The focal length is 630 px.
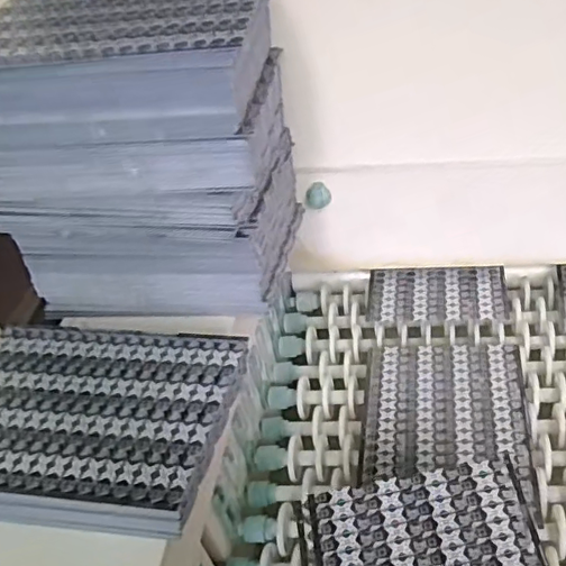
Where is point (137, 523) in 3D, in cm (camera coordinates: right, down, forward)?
(-8.6, 14.4, 37.3)

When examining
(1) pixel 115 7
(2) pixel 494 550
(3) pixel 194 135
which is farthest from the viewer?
(1) pixel 115 7

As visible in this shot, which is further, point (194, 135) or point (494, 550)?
point (194, 135)

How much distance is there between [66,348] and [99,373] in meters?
0.041

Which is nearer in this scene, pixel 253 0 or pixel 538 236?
pixel 253 0

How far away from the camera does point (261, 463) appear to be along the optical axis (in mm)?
547

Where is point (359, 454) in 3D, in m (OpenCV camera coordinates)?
(0.065, 0.145, 0.512)

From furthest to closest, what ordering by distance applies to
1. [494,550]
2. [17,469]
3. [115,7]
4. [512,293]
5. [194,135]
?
[512,293]
[115,7]
[194,135]
[17,469]
[494,550]

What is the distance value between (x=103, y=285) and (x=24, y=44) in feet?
0.590

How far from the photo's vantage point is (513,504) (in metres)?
0.383

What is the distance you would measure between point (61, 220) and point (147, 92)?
5.35 inches

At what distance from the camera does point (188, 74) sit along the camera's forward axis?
0.428 metres

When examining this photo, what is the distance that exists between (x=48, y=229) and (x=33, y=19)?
14.4cm

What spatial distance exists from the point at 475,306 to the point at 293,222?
7.88 inches

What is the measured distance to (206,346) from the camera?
1.521ft

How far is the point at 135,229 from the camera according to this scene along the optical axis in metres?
0.504

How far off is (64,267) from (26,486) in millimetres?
210

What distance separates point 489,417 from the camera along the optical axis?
1.678 ft

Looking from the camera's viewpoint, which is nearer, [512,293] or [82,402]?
[82,402]

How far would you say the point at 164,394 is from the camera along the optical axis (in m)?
0.434

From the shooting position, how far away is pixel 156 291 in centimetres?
54.6

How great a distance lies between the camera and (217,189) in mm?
469

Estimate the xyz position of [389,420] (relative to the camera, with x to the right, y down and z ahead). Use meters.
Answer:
(0.093, 0.120, 0.529)
